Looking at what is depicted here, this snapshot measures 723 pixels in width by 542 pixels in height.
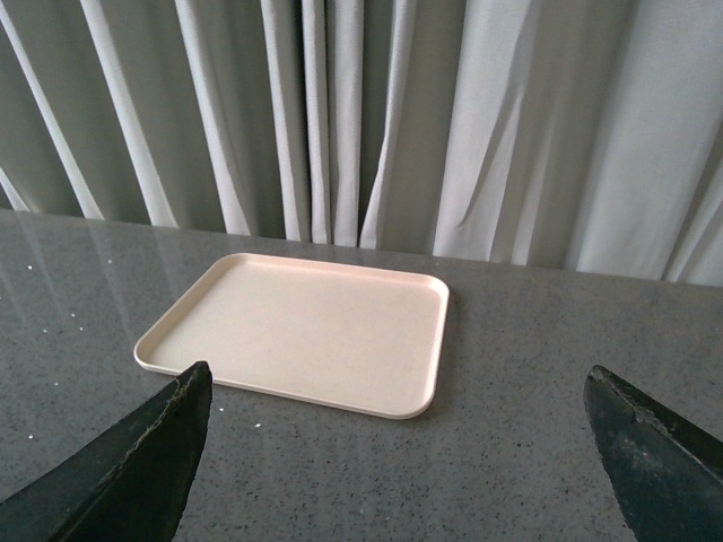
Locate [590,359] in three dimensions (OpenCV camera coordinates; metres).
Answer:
(0.231, 0.084, 0.452)

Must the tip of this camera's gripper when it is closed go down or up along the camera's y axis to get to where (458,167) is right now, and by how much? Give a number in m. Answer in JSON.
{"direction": "up", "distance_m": 0.154}

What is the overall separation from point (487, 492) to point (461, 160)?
14.29 inches

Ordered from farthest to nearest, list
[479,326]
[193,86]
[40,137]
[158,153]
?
[40,137] > [158,153] > [193,86] > [479,326]

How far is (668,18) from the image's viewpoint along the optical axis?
0.420m

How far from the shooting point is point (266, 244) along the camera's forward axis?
0.672m

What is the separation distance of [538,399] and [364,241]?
329mm

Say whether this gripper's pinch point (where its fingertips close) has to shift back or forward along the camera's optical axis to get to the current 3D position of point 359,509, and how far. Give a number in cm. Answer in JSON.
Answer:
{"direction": "forward", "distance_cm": 22.2}

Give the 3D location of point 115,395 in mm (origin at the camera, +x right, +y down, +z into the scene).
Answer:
(-230, 112, 417)

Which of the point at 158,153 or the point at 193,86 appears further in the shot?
the point at 158,153

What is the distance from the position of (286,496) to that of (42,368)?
298mm

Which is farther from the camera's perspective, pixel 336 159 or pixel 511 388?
pixel 336 159

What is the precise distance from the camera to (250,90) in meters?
0.592

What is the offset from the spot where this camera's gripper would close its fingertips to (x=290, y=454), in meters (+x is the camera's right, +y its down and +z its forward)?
(-0.065, 0.121, 0.261)

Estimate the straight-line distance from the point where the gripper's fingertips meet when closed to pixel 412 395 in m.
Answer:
0.328

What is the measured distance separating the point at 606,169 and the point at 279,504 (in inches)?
19.21

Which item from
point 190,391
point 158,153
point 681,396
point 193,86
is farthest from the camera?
point 158,153

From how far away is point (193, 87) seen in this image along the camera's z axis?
0.599 meters

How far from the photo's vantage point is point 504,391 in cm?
41.8

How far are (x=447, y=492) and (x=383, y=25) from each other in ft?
1.528

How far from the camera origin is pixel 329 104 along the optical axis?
0.551 meters

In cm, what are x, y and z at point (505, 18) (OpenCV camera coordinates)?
(13.8, -24.8, 42.9)

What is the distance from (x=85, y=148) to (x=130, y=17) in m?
0.227

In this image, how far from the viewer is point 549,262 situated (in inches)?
24.30

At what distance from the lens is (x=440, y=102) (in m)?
0.537

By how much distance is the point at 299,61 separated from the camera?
53.5 centimetres
